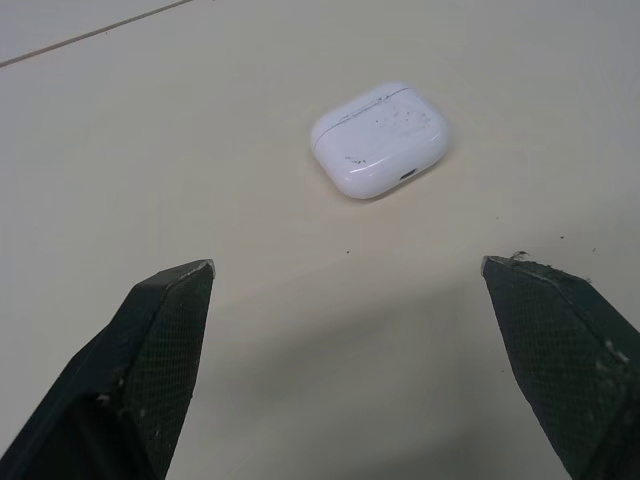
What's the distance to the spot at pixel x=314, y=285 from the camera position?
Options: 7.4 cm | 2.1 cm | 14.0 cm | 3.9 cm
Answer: 14.0 cm
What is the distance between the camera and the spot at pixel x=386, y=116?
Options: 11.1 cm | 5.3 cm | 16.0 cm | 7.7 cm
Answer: 16.0 cm
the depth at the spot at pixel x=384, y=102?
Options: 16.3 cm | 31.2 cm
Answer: 16.3 cm
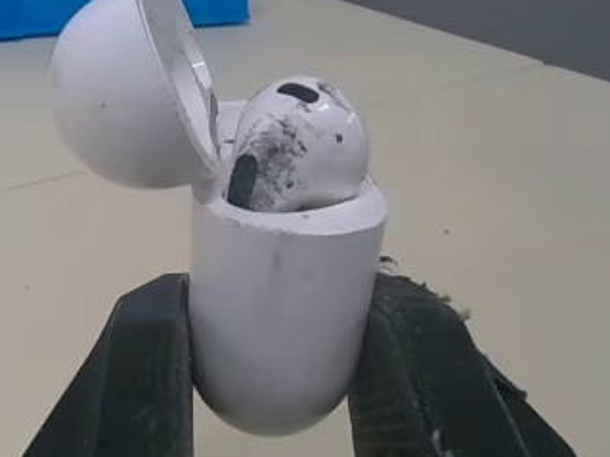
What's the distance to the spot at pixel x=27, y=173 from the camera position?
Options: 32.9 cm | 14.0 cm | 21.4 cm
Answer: 32.9 cm
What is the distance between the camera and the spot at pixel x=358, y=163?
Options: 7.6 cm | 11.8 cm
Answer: 7.6 cm
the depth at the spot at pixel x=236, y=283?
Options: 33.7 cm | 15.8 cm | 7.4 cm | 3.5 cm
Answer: 7.4 cm
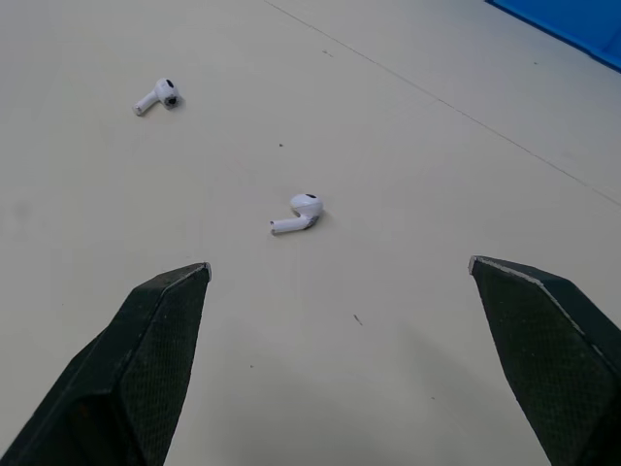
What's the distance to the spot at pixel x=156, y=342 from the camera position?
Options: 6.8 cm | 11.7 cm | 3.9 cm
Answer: 6.8 cm
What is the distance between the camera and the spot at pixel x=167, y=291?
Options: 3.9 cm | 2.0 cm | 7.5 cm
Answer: 7.5 cm
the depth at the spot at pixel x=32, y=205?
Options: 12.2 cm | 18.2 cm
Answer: 18.2 cm
